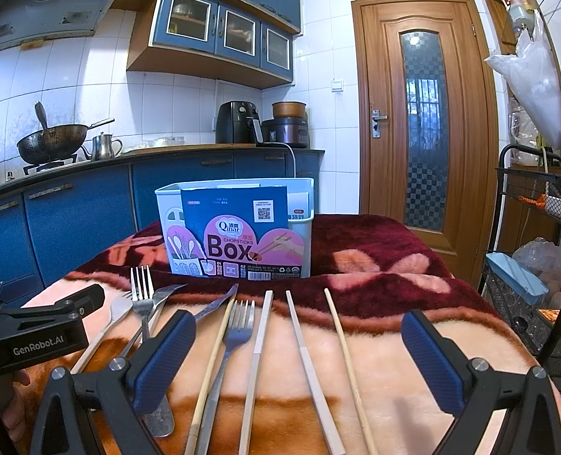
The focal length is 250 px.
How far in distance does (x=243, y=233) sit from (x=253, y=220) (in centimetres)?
1.8

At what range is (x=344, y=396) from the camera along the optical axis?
0.401 feet

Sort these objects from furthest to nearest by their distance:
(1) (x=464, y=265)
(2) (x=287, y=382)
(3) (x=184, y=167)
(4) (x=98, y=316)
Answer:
1. (1) (x=464, y=265)
2. (3) (x=184, y=167)
3. (4) (x=98, y=316)
4. (2) (x=287, y=382)

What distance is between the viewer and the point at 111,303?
21.5 cm

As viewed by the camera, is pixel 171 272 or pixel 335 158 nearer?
pixel 171 272

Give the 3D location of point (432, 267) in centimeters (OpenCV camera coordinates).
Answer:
(21.4, 5.5, 30.1)

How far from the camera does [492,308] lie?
0.580ft

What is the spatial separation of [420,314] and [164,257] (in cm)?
37.1

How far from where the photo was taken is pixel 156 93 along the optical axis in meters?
1.131

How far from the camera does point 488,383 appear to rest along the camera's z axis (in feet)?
0.143

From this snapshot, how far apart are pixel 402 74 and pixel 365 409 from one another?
1641mm

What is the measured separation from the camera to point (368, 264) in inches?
12.79

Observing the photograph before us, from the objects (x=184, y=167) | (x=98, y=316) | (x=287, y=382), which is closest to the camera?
(x=287, y=382)

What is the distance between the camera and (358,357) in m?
0.155

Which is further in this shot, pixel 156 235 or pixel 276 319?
pixel 156 235

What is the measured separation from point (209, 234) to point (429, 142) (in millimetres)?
1417

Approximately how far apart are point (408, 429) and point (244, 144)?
1126mm

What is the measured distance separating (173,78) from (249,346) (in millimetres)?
1537

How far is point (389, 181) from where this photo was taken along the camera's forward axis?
1410mm

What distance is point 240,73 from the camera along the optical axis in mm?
1358

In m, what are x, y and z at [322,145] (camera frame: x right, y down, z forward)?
(0.281, -0.561, 1.619)

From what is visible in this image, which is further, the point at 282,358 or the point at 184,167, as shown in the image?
the point at 184,167

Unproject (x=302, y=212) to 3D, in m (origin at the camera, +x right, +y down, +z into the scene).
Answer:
(0.027, -0.019, 0.317)
